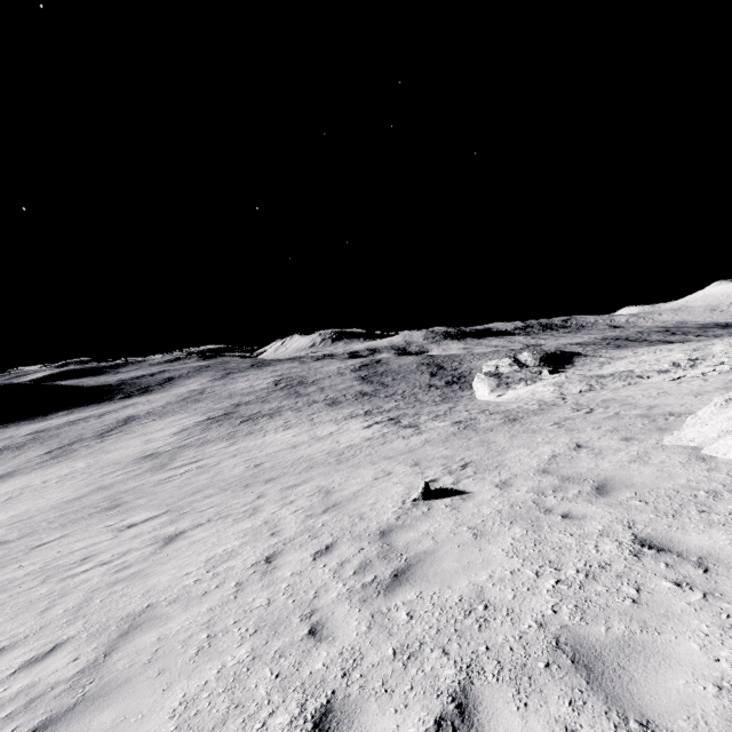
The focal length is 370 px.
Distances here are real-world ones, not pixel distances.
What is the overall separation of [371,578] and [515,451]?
7279 mm

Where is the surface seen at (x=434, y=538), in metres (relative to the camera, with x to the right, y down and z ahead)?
(1.14, 2.89, 6.14)

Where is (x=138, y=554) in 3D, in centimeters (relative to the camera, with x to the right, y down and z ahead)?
(-541, 448, 872)

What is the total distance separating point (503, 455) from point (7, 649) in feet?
35.9

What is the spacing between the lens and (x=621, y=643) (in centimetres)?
309

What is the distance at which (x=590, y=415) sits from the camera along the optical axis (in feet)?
47.3

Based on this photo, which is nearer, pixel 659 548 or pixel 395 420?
pixel 659 548

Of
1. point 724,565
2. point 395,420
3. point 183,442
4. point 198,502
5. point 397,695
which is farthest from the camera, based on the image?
point 183,442

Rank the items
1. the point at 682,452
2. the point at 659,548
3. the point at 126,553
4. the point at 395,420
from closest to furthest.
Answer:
the point at 659,548 → the point at 682,452 → the point at 126,553 → the point at 395,420

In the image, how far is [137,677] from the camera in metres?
4.19

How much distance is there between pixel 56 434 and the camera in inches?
2424

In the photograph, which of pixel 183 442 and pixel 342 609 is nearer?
pixel 342 609

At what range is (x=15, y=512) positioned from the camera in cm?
2139

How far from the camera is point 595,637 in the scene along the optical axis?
3225 millimetres

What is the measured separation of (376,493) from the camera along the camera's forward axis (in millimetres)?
9594

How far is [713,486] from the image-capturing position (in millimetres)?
5621

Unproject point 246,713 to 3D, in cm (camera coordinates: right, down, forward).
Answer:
(-107, 312, 329)

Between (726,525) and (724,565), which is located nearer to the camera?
(724,565)

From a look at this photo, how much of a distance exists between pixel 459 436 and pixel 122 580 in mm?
12480

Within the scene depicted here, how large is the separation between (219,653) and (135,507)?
41.3 ft

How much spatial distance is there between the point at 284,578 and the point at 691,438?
29.1 ft

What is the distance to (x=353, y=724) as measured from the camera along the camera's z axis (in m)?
2.92

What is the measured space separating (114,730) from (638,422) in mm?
13428
